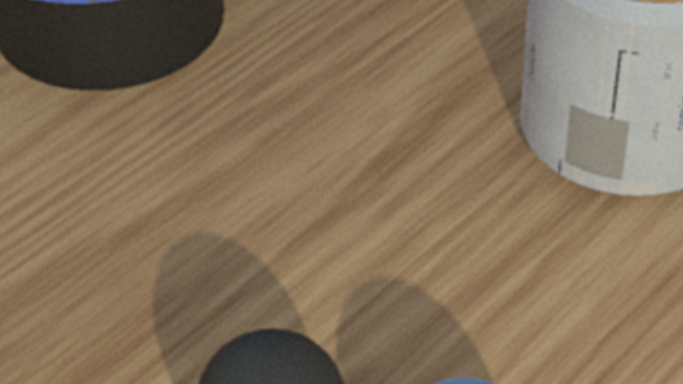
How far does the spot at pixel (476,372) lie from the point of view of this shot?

approximately 46.6 cm

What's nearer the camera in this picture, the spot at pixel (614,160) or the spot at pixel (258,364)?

the spot at pixel (258,364)

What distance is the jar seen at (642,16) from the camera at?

approximately 46.1 cm

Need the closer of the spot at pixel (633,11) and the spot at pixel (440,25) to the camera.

the spot at pixel (633,11)

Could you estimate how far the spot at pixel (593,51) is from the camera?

approximately 47.4 cm

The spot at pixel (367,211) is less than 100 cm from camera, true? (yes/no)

yes

